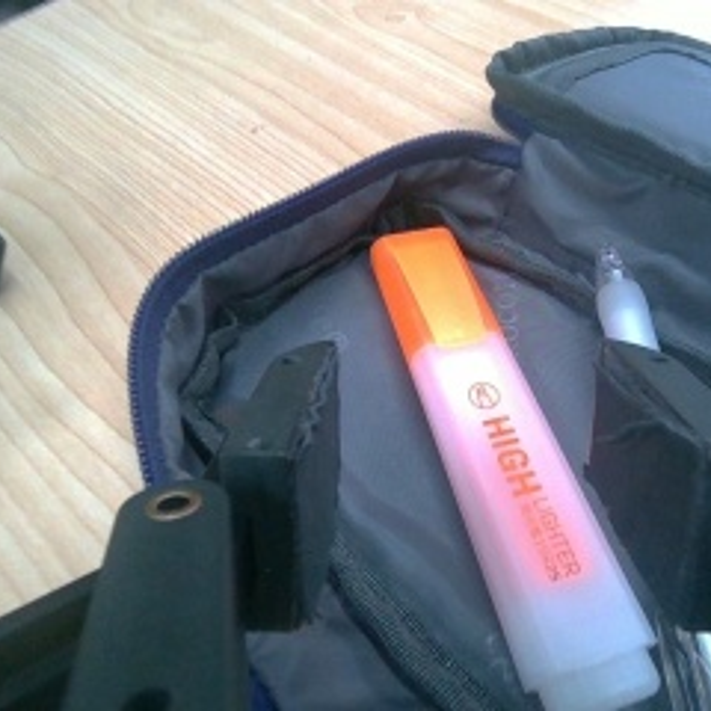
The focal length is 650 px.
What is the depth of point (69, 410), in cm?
18.0
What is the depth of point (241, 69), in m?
0.274
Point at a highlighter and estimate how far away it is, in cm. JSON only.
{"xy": [579, 632], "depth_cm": 11.4}
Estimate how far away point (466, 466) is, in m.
0.136
